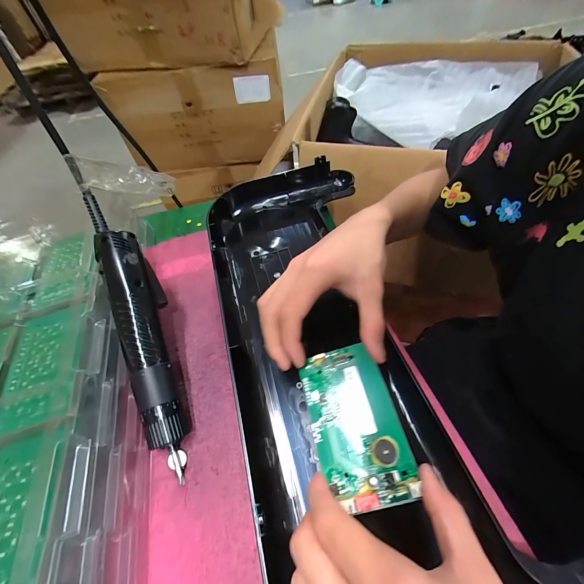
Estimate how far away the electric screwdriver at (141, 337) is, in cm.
26.2
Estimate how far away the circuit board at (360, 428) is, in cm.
20.9
